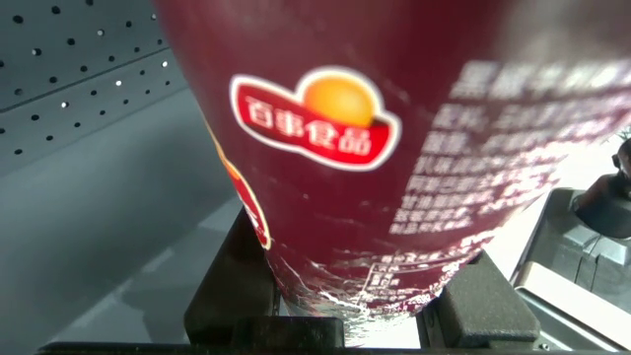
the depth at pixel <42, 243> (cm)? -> 23.6
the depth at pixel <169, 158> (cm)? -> 31.1
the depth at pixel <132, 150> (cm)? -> 30.8
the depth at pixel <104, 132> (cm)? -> 31.3
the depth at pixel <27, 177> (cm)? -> 26.8
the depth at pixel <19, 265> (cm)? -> 22.4
